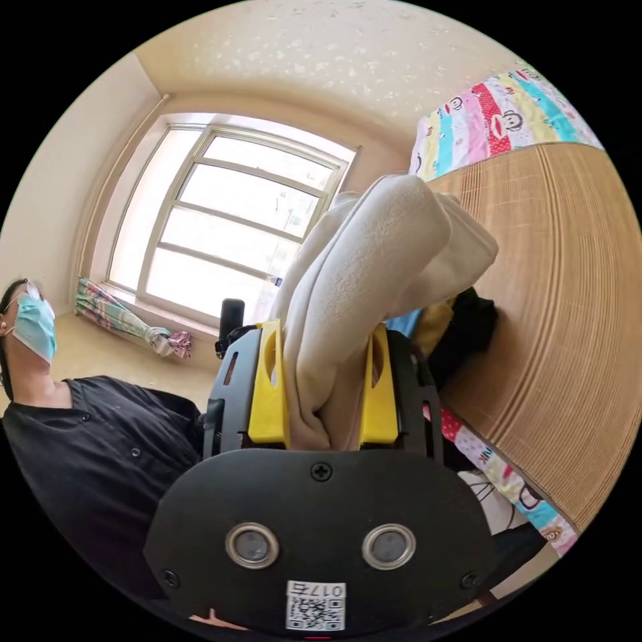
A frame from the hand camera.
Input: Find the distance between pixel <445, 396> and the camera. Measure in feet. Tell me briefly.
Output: The depth at pixel <445, 396> is 1.4 feet.
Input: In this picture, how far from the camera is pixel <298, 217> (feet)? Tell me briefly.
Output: Pixel <298, 217> has a depth from the camera of 4.7 feet.
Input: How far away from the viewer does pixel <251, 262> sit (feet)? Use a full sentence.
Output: From the look of it, pixel <251, 262> is 4.9 feet from the camera.
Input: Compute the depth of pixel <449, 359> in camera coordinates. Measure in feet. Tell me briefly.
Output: Pixel <449, 359> lies at roughly 1.3 feet from the camera.
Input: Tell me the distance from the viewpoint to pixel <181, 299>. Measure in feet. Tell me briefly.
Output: The z-distance from the camera to pixel <181, 299> is 4.6 feet.
